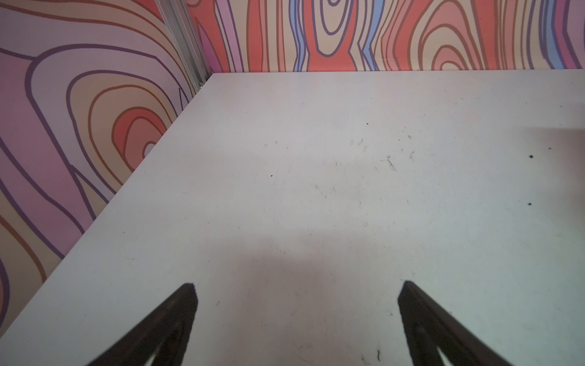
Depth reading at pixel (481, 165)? 215 mm
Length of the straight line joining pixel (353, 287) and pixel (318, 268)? 29 mm
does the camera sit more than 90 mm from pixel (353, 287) Yes
